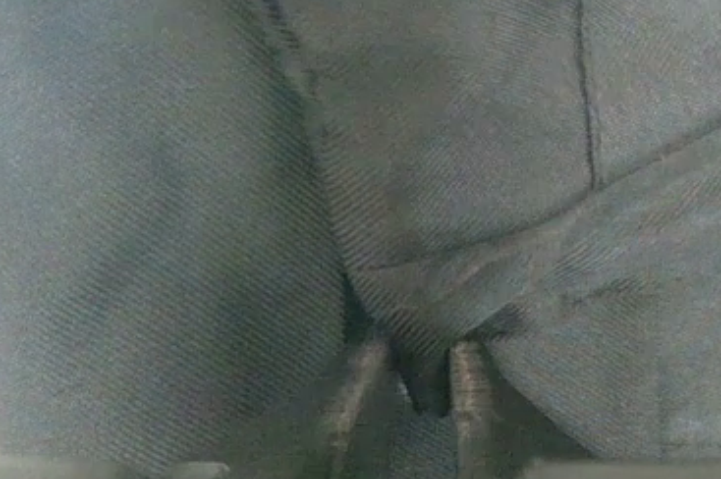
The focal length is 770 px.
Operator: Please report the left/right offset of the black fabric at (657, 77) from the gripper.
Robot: right 4.1 cm
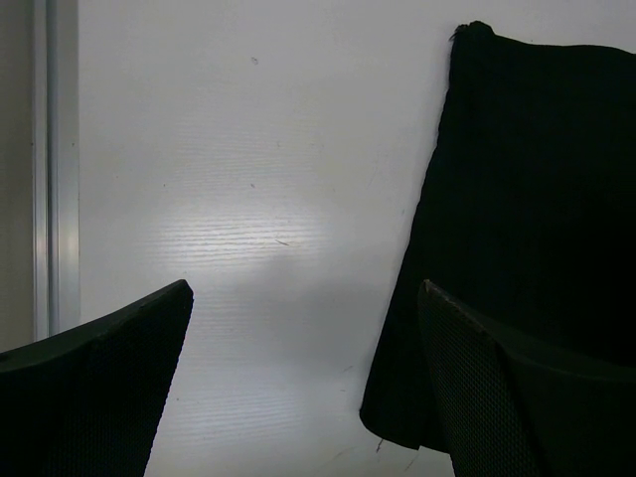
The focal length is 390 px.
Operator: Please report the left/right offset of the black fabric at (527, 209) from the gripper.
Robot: right 20.4 cm
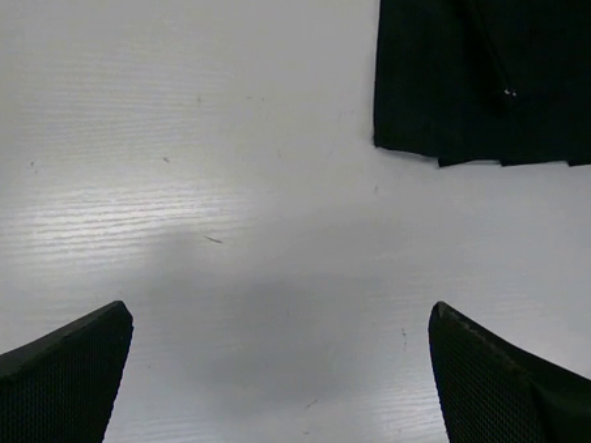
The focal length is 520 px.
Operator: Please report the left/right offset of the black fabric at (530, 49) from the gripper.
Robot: right 17.1 cm
